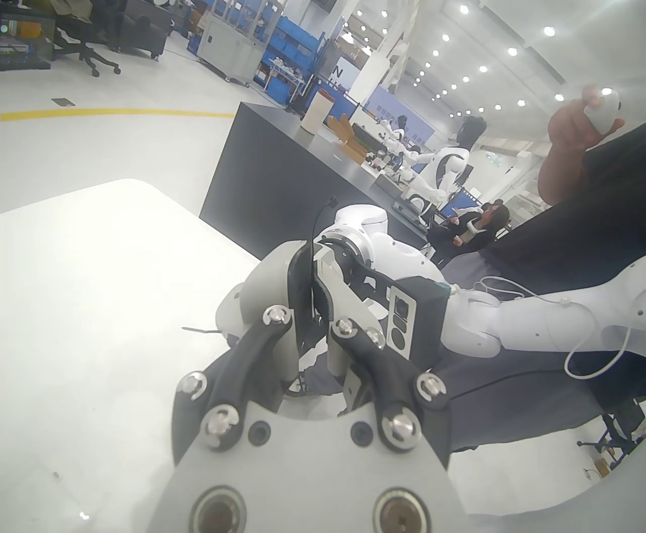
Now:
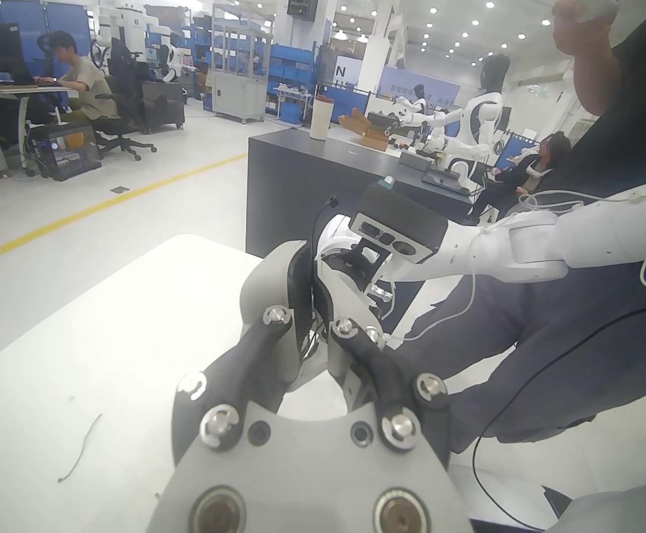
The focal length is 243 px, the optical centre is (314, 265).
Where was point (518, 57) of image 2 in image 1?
[489, 124]
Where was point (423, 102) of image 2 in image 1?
[401, 132]
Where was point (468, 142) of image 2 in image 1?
[430, 184]
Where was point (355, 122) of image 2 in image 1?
[341, 127]
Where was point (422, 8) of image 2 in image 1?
[427, 46]
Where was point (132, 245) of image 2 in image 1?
[60, 170]
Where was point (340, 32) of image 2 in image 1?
[349, 34]
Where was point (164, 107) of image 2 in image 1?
[144, 30]
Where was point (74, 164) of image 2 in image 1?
[19, 56]
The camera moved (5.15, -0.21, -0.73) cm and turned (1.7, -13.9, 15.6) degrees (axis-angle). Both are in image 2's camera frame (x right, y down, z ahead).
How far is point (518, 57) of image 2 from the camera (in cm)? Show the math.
In image 1: (489, 124)
Lens distortion: too large to triangulate
Estimated depth ≈ 495.8 cm
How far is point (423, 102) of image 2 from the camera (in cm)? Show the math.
In image 1: (401, 132)
Lens distortion: too large to triangulate
Estimated depth ≈ 422.1 cm
